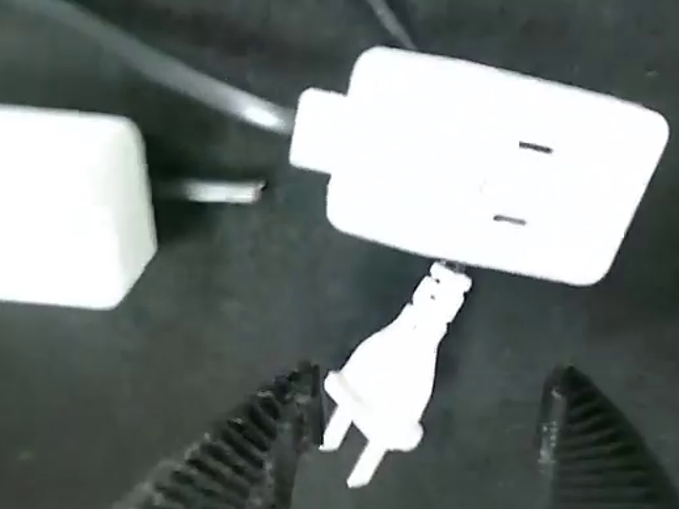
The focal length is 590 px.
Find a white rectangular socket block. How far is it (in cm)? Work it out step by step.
Position in the image: (53, 218)
Opposite edges: (54, 110), (54, 303)
Span in pixels = 303 - 110 = 193 px
Actual span ≈ 3.5 cm
Distance = focal length × actual span / span in pixels = 590 × 3.5 / 193 = 10.7 cm
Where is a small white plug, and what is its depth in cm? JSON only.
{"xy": [382, 390], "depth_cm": 13.1}
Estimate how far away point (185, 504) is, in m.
0.090
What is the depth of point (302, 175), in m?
0.122
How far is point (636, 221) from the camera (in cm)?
12.5
